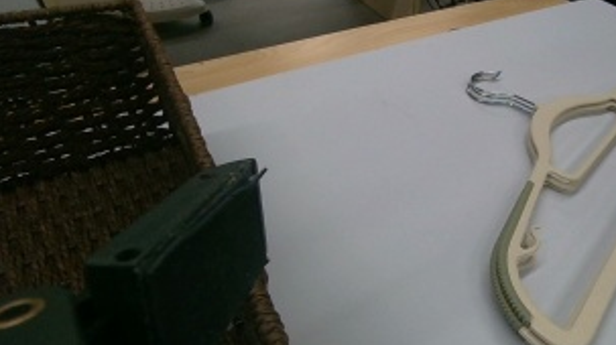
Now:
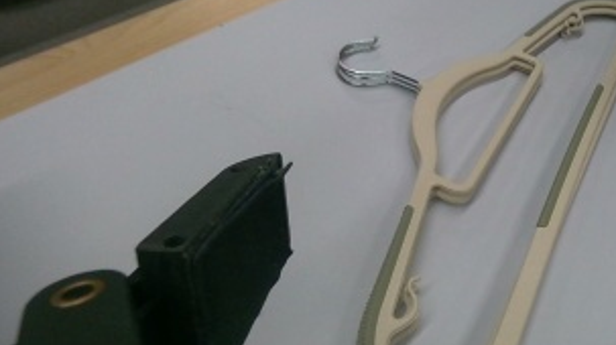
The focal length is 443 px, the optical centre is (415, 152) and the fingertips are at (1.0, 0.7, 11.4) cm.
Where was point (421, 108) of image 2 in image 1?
[538, 121]
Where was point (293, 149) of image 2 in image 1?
[435, 135]
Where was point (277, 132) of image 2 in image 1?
[423, 124]
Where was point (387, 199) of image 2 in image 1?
[510, 177]
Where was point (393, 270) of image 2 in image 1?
[519, 218]
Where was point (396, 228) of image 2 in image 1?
[519, 194]
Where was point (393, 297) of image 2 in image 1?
[520, 234]
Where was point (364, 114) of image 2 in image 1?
[489, 122]
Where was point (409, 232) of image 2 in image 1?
[531, 197]
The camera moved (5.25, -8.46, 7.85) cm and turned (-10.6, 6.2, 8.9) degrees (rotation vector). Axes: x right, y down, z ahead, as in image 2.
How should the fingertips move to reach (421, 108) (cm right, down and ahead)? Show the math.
In image 1: (538, 121)
Lens distortion: small
With the camera's turn undone = (538, 121) rotated by (10.6, -6.2, -8.9) degrees = (478, 23)
Shift in y = 23 − 108 = -85 px
Pixels from centre = 23 − 152 = -129 px
Depth = (focal length × move down − pixels from centre × move ahead) ÷ shift = (443 × (-8.46) − (-129) × 7.85) ÷ (-85) = (-3747.78 − (-1012.65)) ÷ (-85) = -2735.13 ÷ (-85) = 32.2 cm
Right of the camera = (x − centre x) × depth ÷ focal length = (421 − 415) × 32.2 ÷ 443 = 0.4 cm
Down from the camera = (y − centre y) × depth ÷ focal length = (108 − 152) × 32.2 ÷ 443 = -3.2 cm
Offset = (right, down, depth) − fingertips = (0.4, -3.2, 32.2) − (1.0, 0.7, 11.4) = (-0.6, -3.9, 20.8) cm
If I closed now, would that point be between the fingertips? no
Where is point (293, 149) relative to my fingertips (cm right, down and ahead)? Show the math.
In image 1: (435, 135)
Lens distortion: small
With the camera's turn undone = (435, 135) rotated by (10.6, -6.2, -8.9) degrees = (378, 52)
Shift in y = 52 − 149 = -97 px
Pixels from centre = 52 − 152 = -100 px
Depth = (focal length × move down − pixels from centre × move ahead) ÷ shift = (443 × (-8.46) − (-100) × 7.85) ÷ (-97) = (-3747.78 − (-785)) ÷ (-97) = -2962.78 ÷ (-97) = 30.5 cm
Right of the camera = (x − centre x) × depth ÷ focal length = (293 − 415) × 30.5 ÷ 443 = -8.4 cm
Down from the camera = (y − centre y) × depth ÷ focal length = (149 − 152) × 30.5 ÷ 443 = -0.2 cm
Offset = (right, down, depth) − fingertips = (-8.4, -0.2, 30.5) − (1.0, 0.7, 11.4) = (-9.4, -0.9, 19.1) cm
If I closed now, would that point be between the fingertips? no
